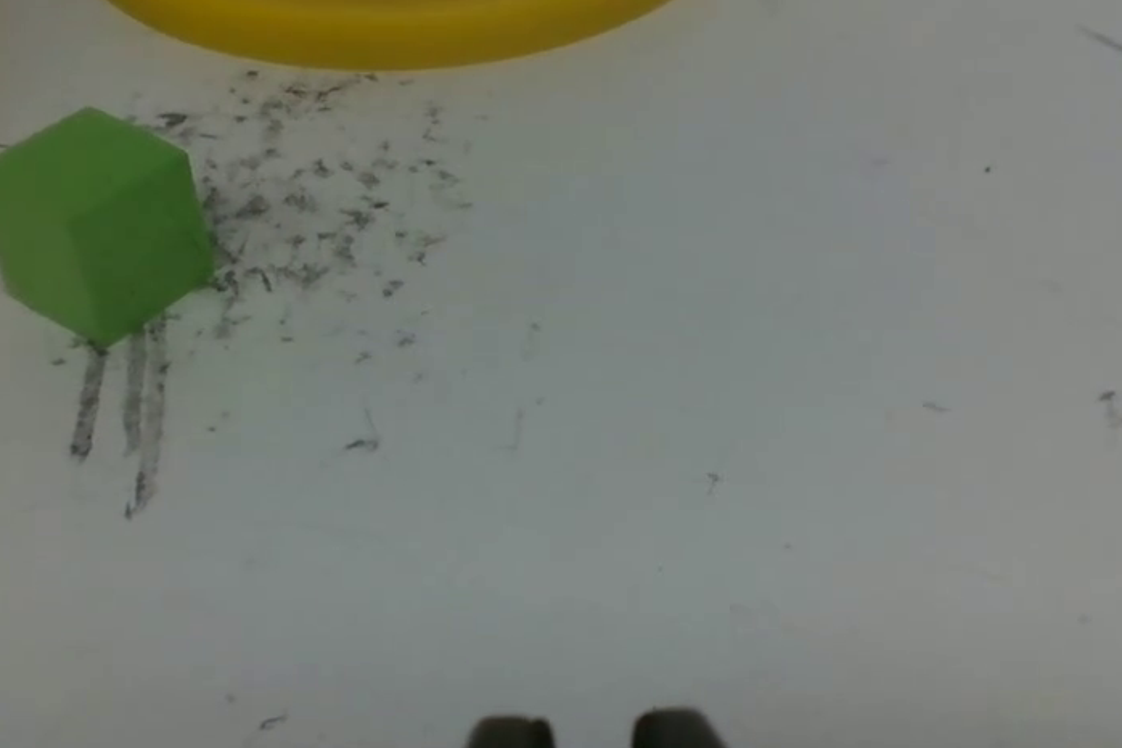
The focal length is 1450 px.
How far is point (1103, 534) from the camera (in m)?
0.276
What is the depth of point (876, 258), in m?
0.339
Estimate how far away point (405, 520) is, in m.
0.284
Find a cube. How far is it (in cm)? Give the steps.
Position in the image: (87, 197)
Edges: (46, 127), (149, 320)
Apparent span = sqrt((149 - 46)**2 + (320 - 127)**2) = 219 px
Actual span ~ 4.8 cm
Depth = focal length * actual span / apparent span = 1450 * 4.8 / 219 = 31.8 cm
